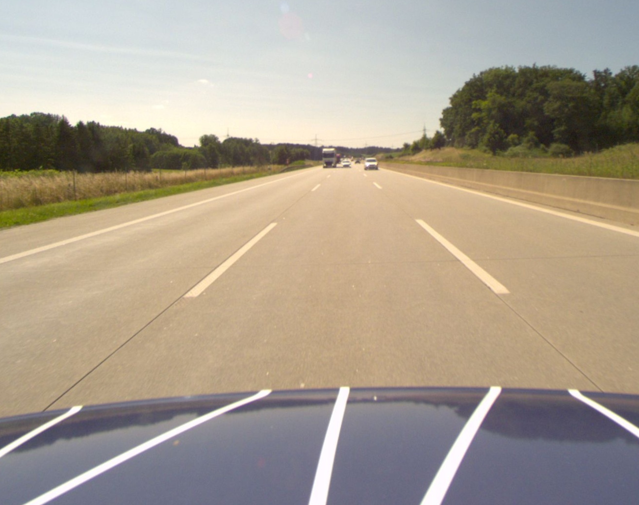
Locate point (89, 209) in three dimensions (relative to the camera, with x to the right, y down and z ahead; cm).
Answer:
(-959, -194, 1941)

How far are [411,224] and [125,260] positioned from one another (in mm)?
6435

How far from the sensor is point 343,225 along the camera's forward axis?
36.7 ft

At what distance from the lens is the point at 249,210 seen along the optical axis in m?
15.4

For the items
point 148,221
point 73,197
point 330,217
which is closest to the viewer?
point 330,217

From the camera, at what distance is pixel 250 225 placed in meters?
11.9

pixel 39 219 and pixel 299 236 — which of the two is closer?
pixel 299 236

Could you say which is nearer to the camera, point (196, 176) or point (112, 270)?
point (112, 270)

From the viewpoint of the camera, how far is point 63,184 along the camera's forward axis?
23.6 meters

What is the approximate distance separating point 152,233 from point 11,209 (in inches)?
409

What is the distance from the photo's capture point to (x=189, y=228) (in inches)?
461

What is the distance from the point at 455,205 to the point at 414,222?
3.95 m

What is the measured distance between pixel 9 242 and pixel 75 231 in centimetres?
152

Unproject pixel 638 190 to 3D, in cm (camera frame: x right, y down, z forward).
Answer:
(664, -126, 881)

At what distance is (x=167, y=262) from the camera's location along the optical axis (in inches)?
314

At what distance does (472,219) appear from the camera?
449 inches

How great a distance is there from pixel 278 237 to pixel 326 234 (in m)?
1.05

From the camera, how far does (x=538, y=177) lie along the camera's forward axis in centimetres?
1371

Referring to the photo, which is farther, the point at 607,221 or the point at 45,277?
the point at 607,221

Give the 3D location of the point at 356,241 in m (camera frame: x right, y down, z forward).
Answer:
(0.77, -0.26, 9.16)

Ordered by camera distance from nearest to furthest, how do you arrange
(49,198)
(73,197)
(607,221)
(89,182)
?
1. (607,221)
2. (49,198)
3. (73,197)
4. (89,182)

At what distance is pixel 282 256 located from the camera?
8.05 metres

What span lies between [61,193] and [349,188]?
13979mm
